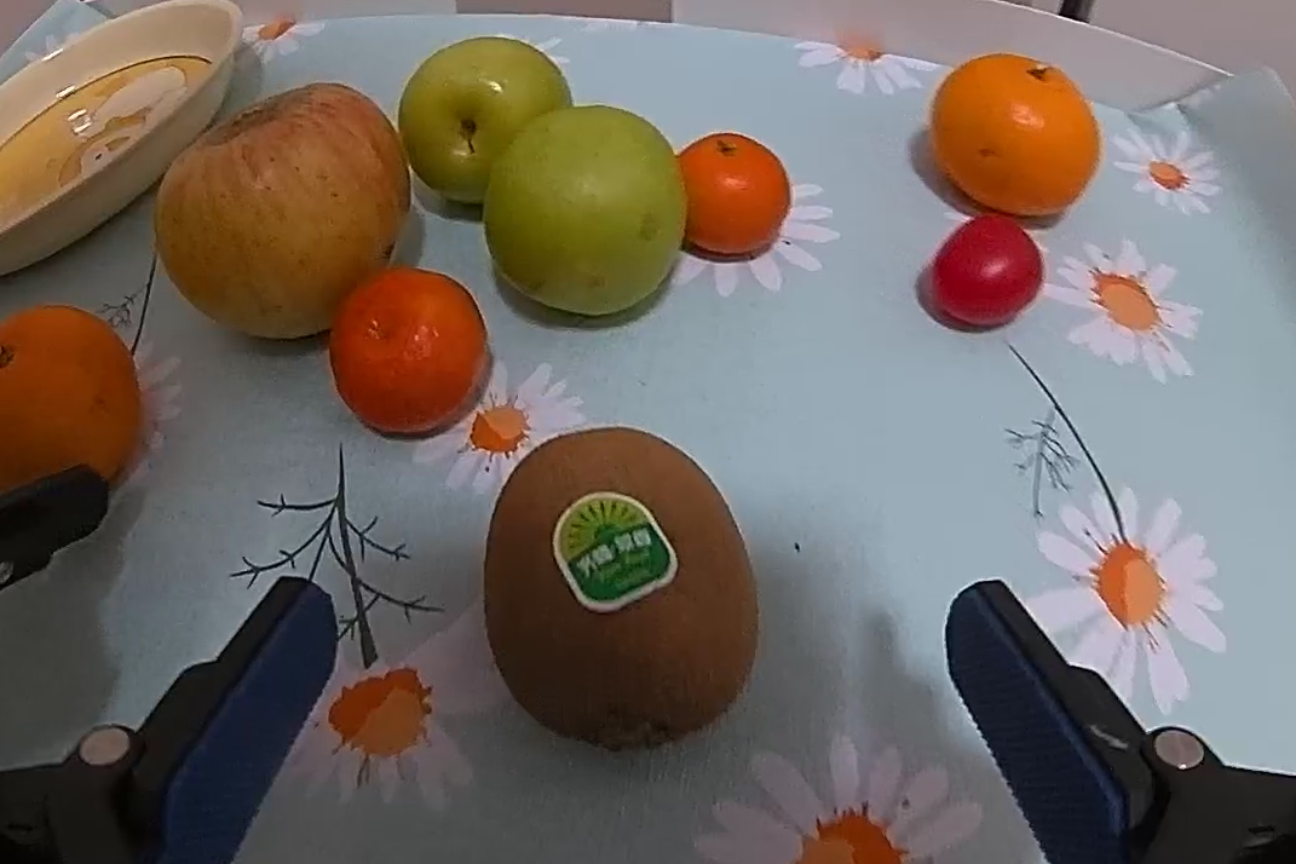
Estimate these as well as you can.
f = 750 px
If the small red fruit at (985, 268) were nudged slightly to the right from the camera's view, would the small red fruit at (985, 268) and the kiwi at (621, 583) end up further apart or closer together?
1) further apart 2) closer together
1
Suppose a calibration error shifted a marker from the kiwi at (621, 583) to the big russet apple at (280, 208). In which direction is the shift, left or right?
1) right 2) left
2
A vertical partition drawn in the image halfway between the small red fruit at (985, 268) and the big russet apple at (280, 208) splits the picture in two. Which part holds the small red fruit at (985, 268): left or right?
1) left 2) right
2
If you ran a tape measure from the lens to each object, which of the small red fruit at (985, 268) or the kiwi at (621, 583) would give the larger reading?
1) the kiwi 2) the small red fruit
2
